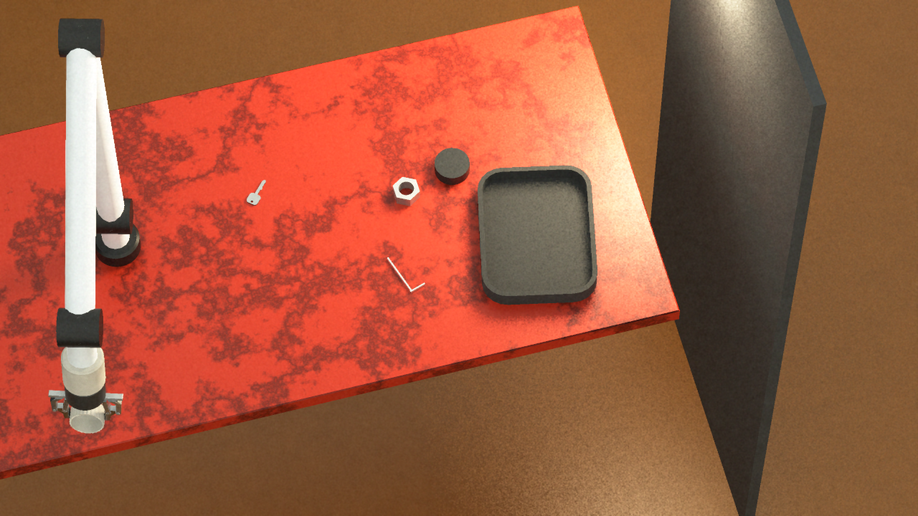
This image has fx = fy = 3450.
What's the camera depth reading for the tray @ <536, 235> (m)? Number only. 5.47
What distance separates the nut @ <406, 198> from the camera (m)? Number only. 5.48
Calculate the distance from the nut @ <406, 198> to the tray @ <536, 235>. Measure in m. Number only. 0.22
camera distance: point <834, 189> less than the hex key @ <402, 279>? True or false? False.
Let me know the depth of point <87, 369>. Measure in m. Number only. 4.96
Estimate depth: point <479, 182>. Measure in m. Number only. 5.48
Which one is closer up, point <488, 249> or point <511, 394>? point <488, 249>
